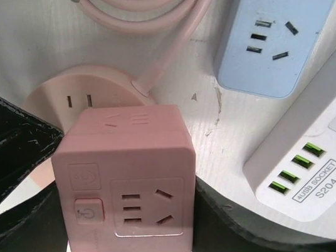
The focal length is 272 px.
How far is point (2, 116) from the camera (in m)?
0.134
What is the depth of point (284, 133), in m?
0.172
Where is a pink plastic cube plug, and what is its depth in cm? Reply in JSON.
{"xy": [136, 145], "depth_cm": 11.0}
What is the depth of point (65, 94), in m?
0.164
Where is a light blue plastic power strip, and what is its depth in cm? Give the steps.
Pixel: (274, 38)
Edges: (228, 25), (311, 51)
Span in pixels = sqrt((311 - 228)^2 + (51 - 25)^2) = 87 px
True span: about 4.5 cm
Distance = focal length * true span / span in pixels = 272 * 4.5 / 87 = 14.1 cm
